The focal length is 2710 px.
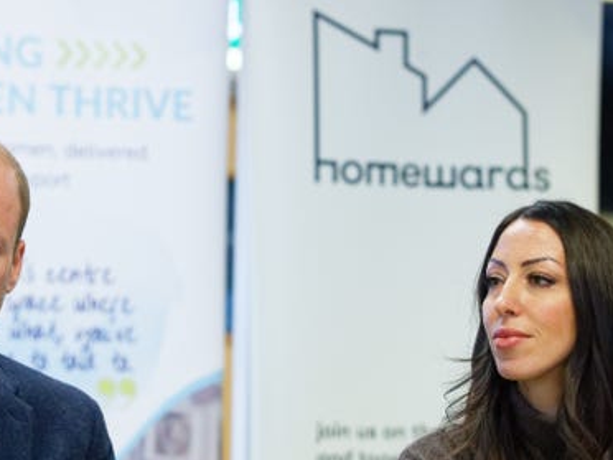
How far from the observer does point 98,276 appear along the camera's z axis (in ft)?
24.6

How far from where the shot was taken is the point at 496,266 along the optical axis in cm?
486

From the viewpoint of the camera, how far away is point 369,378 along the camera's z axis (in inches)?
313

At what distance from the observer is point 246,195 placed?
788 centimetres

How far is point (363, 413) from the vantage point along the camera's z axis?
790 cm

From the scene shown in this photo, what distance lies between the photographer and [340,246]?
7.92 metres

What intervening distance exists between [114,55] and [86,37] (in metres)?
0.10

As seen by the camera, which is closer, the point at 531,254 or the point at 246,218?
the point at 531,254

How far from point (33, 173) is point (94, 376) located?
59cm

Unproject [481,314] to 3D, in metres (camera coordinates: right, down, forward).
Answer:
(0.32, 0.15, 4.91)

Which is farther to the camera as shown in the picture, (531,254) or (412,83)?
(412,83)

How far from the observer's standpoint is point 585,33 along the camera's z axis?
8373 millimetres

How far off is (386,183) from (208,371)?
81 centimetres

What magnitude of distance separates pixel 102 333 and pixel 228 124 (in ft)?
2.41

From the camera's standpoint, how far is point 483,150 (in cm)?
811

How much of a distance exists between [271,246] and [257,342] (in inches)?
11.0

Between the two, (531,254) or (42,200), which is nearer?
(531,254)

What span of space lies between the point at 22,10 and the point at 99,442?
3057mm

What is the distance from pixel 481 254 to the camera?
8.13m

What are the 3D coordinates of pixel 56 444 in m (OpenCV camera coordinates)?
(-0.41, 0.35, 4.41)

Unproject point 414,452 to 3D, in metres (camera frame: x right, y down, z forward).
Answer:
(0.19, 0.40, 4.85)
